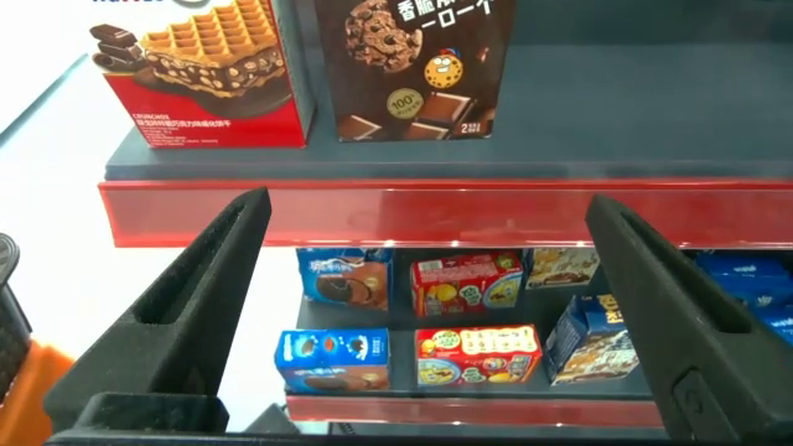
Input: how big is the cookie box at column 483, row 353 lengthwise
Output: Measured end to end, the cookie box at column 483, row 353 is approximately 14.6 cm.
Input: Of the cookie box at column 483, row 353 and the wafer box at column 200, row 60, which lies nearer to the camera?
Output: Between the cookie box at column 483, row 353 and the wafer box at column 200, row 60, the one closer to the camera is the wafer box.
